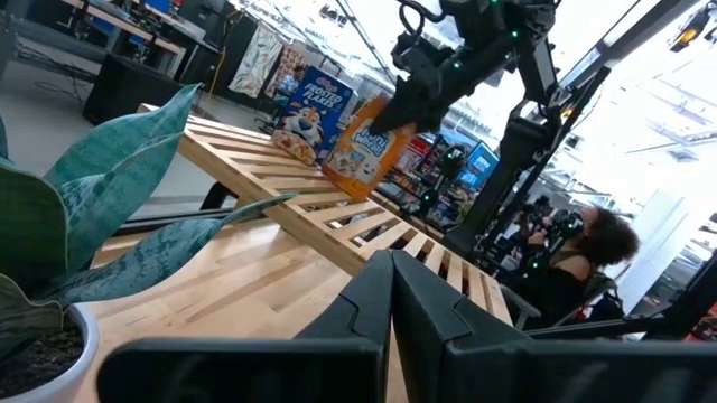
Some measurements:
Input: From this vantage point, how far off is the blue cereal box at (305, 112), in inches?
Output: 19.8 inches
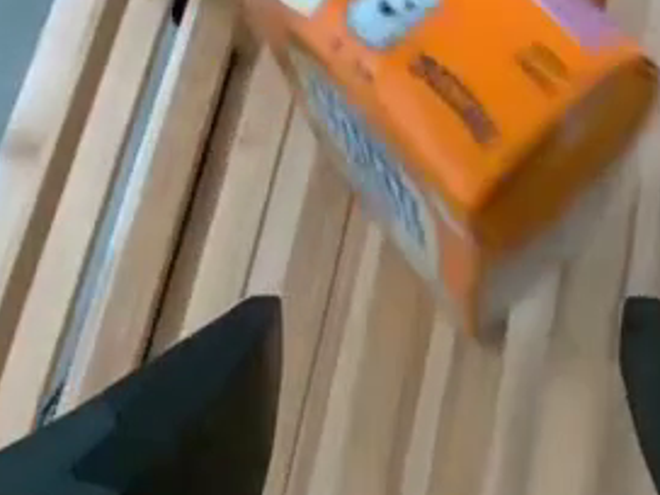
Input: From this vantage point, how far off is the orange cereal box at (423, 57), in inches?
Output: 4.5 inches
